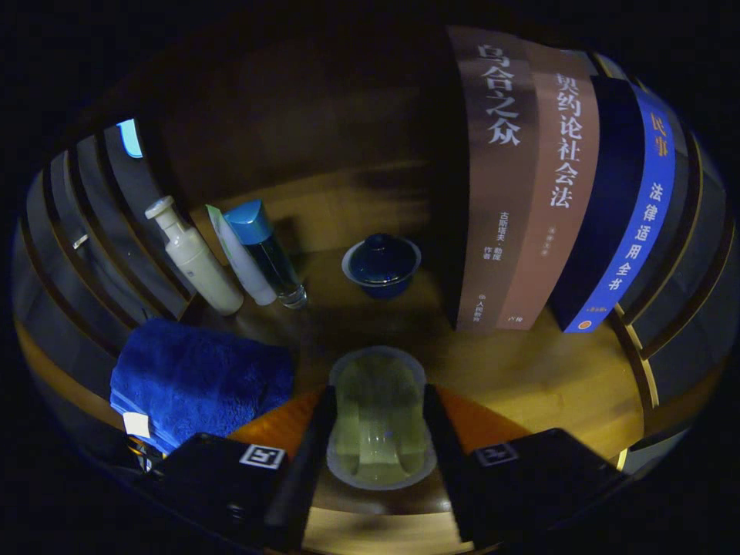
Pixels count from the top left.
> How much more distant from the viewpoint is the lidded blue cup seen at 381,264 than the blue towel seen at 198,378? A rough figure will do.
8 centimetres
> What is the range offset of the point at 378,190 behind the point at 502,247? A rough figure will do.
14 centimetres
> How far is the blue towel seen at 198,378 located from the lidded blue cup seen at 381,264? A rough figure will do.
19 centimetres
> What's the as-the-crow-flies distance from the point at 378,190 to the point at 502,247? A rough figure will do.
18 centimetres
